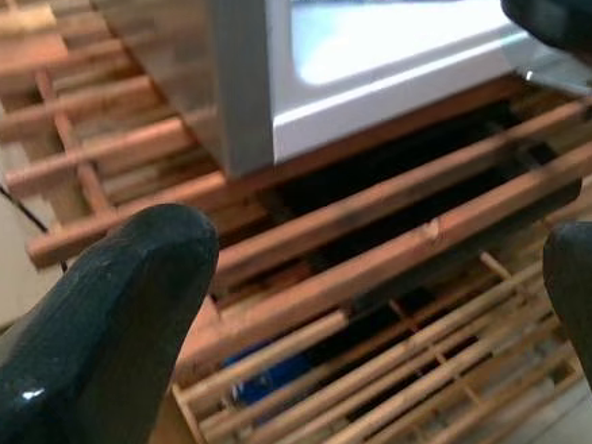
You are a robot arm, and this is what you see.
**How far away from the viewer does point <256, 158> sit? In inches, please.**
It's 9.4 in away.

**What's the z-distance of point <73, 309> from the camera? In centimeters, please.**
Close to 6.6 cm.

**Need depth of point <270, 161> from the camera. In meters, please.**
Depth: 0.243 m.

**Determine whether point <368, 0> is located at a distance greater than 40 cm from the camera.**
No.

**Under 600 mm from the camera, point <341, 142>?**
Yes.

